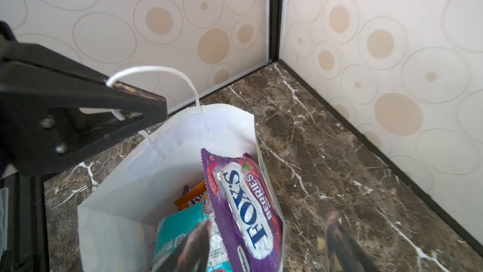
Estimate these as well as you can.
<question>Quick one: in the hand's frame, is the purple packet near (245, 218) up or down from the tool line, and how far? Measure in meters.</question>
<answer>0.078 meters down.</answer>
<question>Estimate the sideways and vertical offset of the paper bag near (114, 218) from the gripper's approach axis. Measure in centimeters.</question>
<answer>16.6 centimeters to the left, 8.9 centimeters down.</answer>
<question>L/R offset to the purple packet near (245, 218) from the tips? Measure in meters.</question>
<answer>0.022 meters to the left.</answer>
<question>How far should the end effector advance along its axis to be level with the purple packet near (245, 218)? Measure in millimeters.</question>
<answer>Roughly 68 millimeters.</answer>
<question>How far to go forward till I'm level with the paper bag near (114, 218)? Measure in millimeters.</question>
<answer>Roughly 75 millimeters.</answer>
